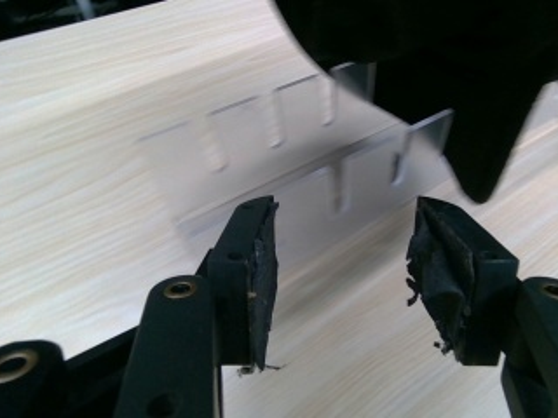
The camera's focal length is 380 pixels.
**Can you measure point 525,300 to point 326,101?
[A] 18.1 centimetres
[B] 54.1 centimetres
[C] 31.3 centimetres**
A

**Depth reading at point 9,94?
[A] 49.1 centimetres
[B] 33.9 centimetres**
B

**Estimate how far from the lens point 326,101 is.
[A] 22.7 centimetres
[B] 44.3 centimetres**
A

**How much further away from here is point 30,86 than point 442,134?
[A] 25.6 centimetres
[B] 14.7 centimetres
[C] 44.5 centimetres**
B

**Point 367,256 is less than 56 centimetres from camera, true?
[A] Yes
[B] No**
A

